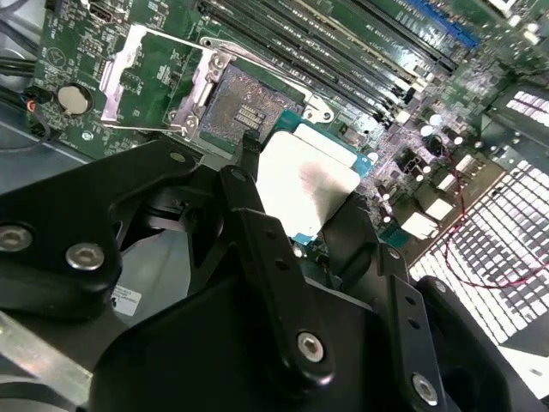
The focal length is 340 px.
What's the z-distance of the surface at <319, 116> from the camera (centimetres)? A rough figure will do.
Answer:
Somewhere near 24 cm.
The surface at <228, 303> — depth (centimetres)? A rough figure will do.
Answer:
7 cm, roughly.
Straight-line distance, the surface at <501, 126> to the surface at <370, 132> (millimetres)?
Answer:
88 mm
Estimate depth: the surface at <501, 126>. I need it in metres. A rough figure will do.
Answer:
Somewhere near 0.23 m.
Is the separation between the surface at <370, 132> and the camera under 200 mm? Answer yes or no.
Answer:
No.
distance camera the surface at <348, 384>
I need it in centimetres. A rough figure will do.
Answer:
Looks like 7 cm.
